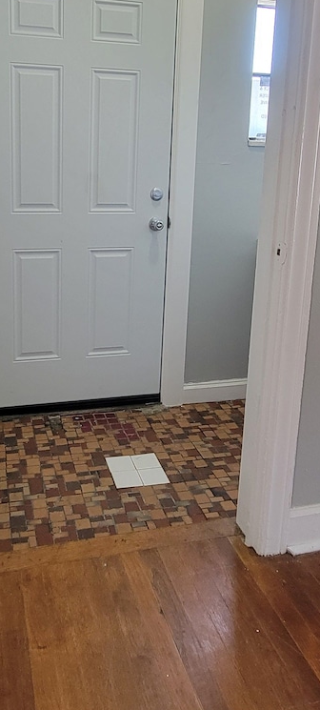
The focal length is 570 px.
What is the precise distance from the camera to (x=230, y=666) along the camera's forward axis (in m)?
1.45

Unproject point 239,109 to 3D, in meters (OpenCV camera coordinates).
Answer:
(0.35, -1.07, 2.36)

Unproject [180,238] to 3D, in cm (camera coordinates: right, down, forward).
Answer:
(9, -52, 246)

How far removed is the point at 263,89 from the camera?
7.76ft

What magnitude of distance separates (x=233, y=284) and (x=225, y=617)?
4.79 feet

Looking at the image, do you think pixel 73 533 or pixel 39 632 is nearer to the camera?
pixel 39 632

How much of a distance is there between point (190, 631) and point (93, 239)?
1.45m

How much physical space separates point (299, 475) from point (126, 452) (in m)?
0.78

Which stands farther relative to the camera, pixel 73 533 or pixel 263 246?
pixel 73 533

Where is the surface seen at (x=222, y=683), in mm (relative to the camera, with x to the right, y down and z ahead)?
(128, 693, 1409)

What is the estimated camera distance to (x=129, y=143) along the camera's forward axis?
2.25 meters

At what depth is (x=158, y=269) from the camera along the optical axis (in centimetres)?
251

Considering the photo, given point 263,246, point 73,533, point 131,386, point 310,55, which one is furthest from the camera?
point 131,386

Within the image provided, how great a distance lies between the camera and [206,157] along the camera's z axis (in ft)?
7.85

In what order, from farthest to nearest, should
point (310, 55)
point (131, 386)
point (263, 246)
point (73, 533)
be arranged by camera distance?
point (131, 386), point (73, 533), point (263, 246), point (310, 55)

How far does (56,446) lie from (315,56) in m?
1.67

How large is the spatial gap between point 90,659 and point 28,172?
5.33 ft

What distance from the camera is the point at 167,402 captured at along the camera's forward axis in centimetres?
272

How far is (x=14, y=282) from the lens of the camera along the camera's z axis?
91.1 inches

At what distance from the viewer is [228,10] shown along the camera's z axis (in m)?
2.18

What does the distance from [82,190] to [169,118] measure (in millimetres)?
473

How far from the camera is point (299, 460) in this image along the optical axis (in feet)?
5.62

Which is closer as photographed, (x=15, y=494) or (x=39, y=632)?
(x=39, y=632)
